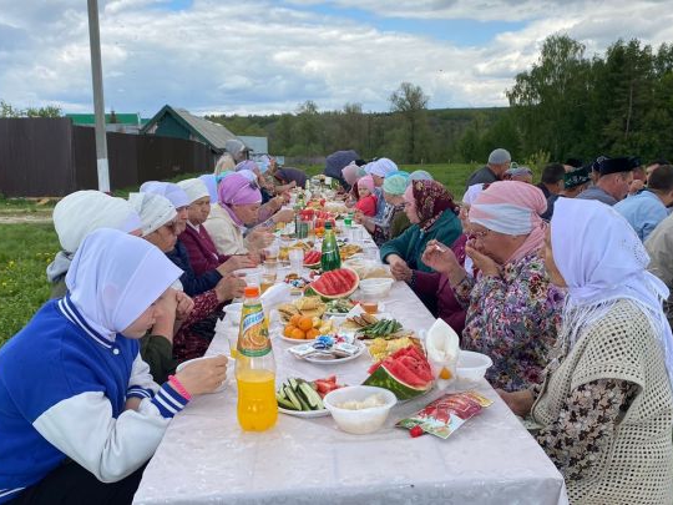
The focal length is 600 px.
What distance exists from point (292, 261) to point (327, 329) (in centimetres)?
202

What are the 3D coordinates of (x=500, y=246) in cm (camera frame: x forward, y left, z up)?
(292, -80, 3)

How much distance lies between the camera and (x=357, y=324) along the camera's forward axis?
282 centimetres

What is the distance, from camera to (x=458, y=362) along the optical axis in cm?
218

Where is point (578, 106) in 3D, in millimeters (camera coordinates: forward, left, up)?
(46978, -18955, 11403)

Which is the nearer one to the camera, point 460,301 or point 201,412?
point 201,412

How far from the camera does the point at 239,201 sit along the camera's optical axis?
5.40 metres

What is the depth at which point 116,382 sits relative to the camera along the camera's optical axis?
202 cm

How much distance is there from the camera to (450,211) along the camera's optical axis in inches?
183

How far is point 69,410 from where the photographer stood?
5.63ft

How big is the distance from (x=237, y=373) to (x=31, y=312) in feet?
15.9

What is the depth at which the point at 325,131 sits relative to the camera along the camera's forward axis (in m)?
66.8

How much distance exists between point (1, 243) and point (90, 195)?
25.0ft

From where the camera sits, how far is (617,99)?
44.1 m

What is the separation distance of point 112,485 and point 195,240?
252 centimetres

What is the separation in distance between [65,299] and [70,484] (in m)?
0.61

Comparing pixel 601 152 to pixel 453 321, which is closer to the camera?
pixel 453 321

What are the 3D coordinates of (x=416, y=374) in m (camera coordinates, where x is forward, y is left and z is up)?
(1.95, -0.26, -0.40)

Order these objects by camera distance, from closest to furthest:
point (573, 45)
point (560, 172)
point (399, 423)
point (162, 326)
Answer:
1. point (399, 423)
2. point (162, 326)
3. point (560, 172)
4. point (573, 45)

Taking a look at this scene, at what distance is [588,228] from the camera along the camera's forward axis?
6.64 feet

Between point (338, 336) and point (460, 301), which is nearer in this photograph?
point (338, 336)

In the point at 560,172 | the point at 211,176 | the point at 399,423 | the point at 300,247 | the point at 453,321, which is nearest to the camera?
the point at 399,423

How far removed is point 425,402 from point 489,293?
0.99 m
